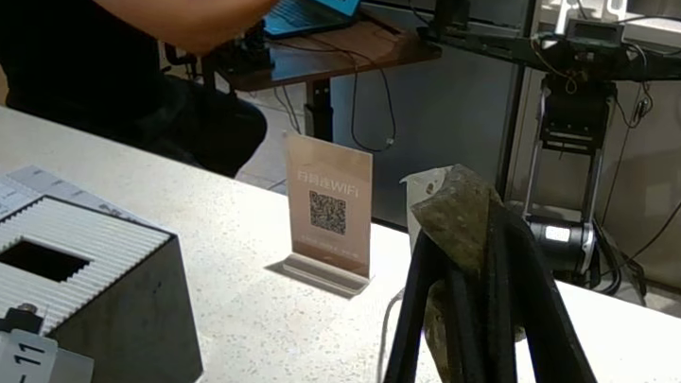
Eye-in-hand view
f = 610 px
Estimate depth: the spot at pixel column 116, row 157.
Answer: Approximately 944 mm
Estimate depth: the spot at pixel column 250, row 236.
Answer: Approximately 745 mm
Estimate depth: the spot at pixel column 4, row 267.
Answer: Approximately 457 mm
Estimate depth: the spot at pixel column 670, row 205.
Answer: Approximately 1684 mm
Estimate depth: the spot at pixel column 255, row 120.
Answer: Approximately 1688 mm
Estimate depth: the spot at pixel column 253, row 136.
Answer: Approximately 1678 mm
